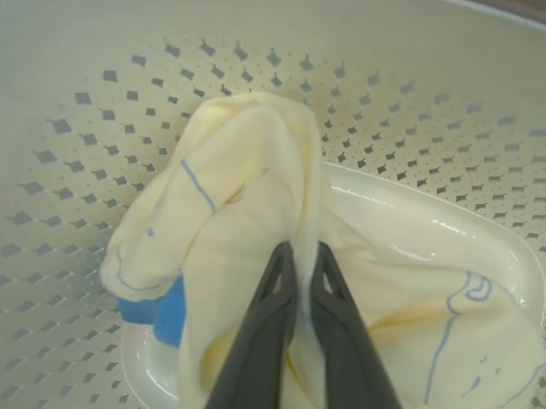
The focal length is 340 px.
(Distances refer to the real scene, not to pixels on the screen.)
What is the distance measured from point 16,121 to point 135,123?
4.2 centimetres

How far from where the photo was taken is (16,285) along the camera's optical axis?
0.15 meters

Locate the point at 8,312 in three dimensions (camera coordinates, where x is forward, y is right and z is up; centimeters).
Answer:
(14.9, -10.8, -4.4)

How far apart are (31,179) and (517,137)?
18.4 cm

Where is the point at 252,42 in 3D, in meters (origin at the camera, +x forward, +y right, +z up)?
(0.114, -0.007, 0.053)

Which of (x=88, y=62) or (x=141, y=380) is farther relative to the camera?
(x=141, y=380)

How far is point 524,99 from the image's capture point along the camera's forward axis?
0.332 feet

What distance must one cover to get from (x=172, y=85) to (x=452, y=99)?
0.11m

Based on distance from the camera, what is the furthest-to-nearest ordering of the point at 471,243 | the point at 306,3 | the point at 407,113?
the point at 471,243
the point at 407,113
the point at 306,3

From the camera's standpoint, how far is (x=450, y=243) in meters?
0.20

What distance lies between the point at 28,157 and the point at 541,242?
9.29 inches

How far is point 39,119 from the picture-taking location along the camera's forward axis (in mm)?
130

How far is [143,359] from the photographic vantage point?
210mm

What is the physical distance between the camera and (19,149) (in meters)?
0.13

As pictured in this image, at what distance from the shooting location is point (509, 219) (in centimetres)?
17.5

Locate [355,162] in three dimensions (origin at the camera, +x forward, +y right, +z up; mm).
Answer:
(189, 47, 23)

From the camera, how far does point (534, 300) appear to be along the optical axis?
0.17 m

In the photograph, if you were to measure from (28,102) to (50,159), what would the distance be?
25 millimetres

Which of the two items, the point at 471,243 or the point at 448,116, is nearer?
the point at 448,116

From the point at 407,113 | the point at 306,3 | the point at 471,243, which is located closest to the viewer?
the point at 306,3

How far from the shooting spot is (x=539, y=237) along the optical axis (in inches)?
6.57

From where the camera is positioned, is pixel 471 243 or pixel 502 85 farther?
pixel 471 243

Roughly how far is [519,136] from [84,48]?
155mm
